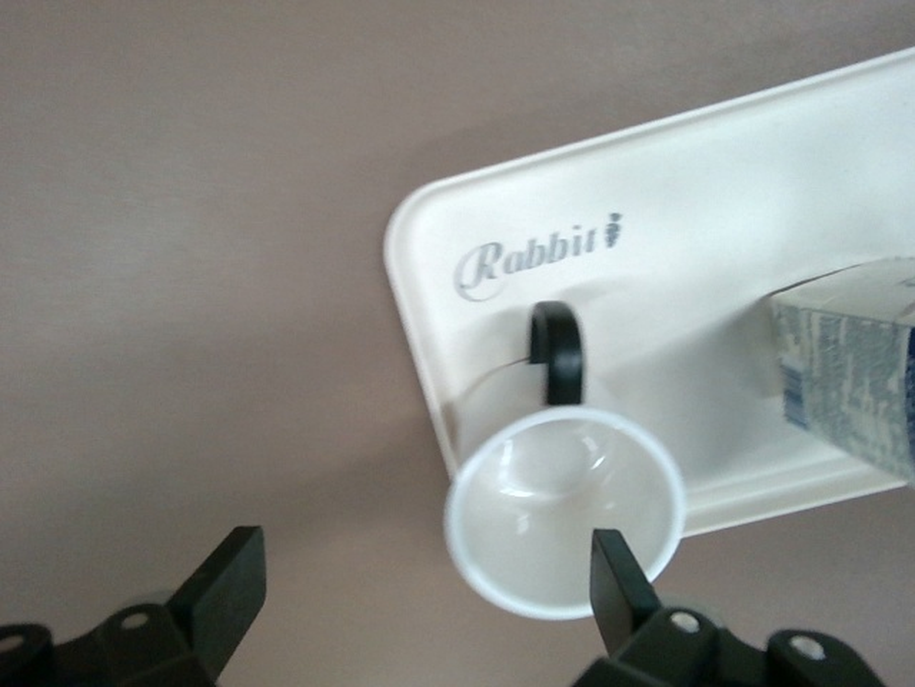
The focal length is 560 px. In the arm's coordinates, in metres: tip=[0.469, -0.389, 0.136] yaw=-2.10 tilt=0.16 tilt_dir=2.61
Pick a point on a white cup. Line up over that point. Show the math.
White cup: pixel (558, 468)
Where the gripper would land: (442, 404)
Gap right in the picture ~ 0.064 m
Gap up in the picture ~ -0.040 m
Picture right, in the arm's axes = (cos(yaw), sin(yaw)) = (cos(-2.10), sin(-2.10)) = (-0.505, -0.863)
Picture up, in the arm's axes = (-sin(yaw), cos(yaw)) = (0.863, -0.505)
Move = gap right * picture right + gap up * picture up = 0.064 * (-0.505, -0.863) + (-0.040) * (0.863, -0.505) = (-0.067, -0.035) m
New position = tip + move = (0.469, -0.389) + (-0.067, -0.035) = (0.402, -0.424) m
Length of the move = sqrt((-0.067)**2 + (-0.035)**2) = 0.076 m
Lined up to begin with (within 0.02 m)? 0.076 >= 0.02, so no
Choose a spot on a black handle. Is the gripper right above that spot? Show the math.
Black handle: pixel (554, 325)
Where the gripper would land: (442, 404)
Gap right in the picture ~ 0.049 m
Gap up in the picture ~ 0.055 m
Picture right, in the arm's axes = (cos(yaw), sin(yaw)) = (cos(-2.10), sin(-2.10)) = (-0.505, -0.863)
Picture up, in the arm's axes = (-sin(yaw), cos(yaw)) = (0.863, -0.505)
Move = gap right * picture right + gap up * picture up = 0.049 * (-0.505, -0.863) + 0.055 * (0.863, -0.505) = (0.023, -0.070) m
New position = tip + move = (0.469, -0.389) + (0.023, -0.070) = (0.492, -0.459) m
Length of the move = sqrt(0.023**2 + (-0.070)**2) = 0.074 m
Lined up (within 0.02 m)? 0.074 >= 0.02, so no
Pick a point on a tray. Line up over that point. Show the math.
Tray: pixel (665, 225)
Where the gripper would land: (442, 404)
Gap right in the picture ~ 0.114 m
Gap up in the picture ~ 0.091 m
Picture right, in the arm's axes = (cos(yaw), sin(yaw)) = (cos(-2.10), sin(-2.10)) = (-0.505, -0.863)
Picture up, in the arm's axes = (-sin(yaw), cos(yaw)) = (0.863, -0.505)
Move = gap right * picture right + gap up * picture up = 0.114 * (-0.505, -0.863) + 0.091 * (0.863, -0.505) = (0.021, -0.144) m
New position = tip + move = (0.469, -0.389) + (0.021, -0.144) = (0.490, -0.533) m
Length of the move = sqrt(0.021**2 + (-0.144)**2) = 0.146 m
Lined up to begin with (within 0.02 m)? 0.146 >= 0.02, so no
